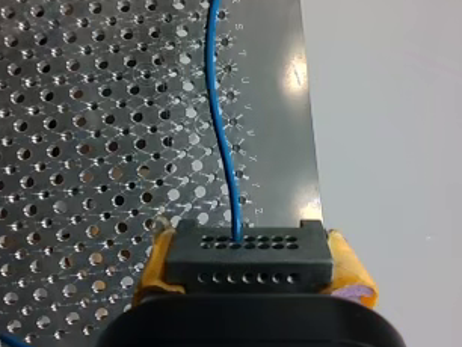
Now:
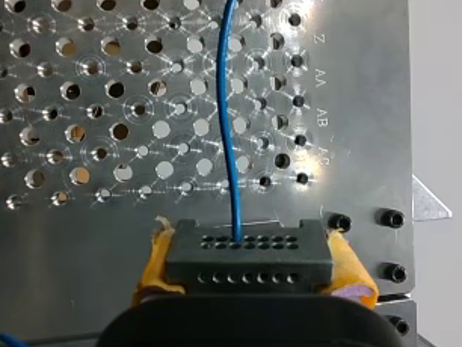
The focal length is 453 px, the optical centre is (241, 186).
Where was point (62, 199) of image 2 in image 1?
[90, 330]
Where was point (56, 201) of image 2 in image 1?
[86, 332]
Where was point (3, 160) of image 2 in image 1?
[52, 307]
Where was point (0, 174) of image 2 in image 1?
[50, 316]
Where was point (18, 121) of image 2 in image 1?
[62, 281]
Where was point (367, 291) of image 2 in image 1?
on the gripper
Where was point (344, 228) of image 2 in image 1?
hidden
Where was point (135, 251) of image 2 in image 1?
out of view
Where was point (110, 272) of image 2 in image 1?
out of view
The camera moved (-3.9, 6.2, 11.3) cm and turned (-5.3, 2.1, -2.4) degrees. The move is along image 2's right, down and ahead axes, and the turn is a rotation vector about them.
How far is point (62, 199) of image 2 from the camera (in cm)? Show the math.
Same point in image 1: (90, 330)
Lens distortion: small
Without the rotation = (90, 330) rotated by (5.3, -2.1, 2.4) degrees = (70, 280)
Parallax in y = 280 - 199 = 81 px
Pixels from centre = 280 - 186 = 94 px
Depth = (focal length * move down - pixels from centre * move ahead) / parallax = (453 * 6.2 - 94 * 11.3) / 81 = (2808.6 - 1062.2) / 81 = 1746.4 / 81 = 21.6 cm
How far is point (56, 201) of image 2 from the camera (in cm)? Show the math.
Same point in image 1: (86, 332)
Lens distortion: small
Without the rotation = (86, 332) rotated by (5.3, -2.1, 2.4) degrees = (66, 282)
Parallax in y = 282 - 201 = 81 px
Pixels from centre = 282 - 186 = 96 px
Depth = (focal length * move down - pixels from centre * move ahead) / parallax = (453 * 6.2 - 96 * 11.3) / 81 = (2808.6 - 1084.8) / 81 = 1723.8 / 81 = 21.3 cm
